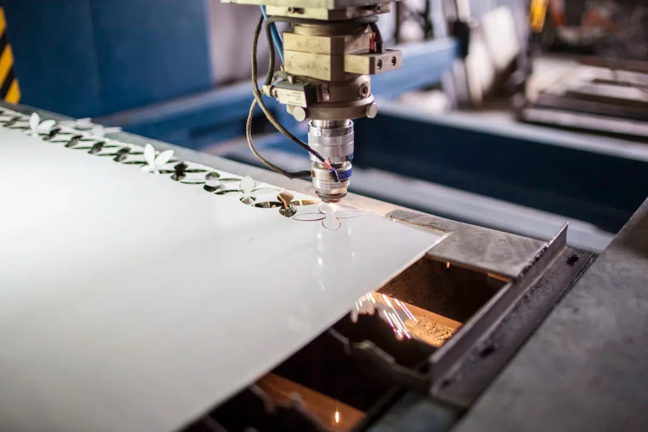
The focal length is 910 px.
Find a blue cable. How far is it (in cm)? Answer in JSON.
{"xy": [275, 35], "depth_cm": 110.9}
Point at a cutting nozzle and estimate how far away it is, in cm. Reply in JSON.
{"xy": [333, 155], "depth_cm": 112.2}
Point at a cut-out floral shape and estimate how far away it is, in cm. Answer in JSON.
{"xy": [330, 215], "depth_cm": 120.2}
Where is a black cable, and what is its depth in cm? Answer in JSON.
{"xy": [263, 106], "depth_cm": 112.5}
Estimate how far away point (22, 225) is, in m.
1.175
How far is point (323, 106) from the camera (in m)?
1.080
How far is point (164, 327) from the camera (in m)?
0.959
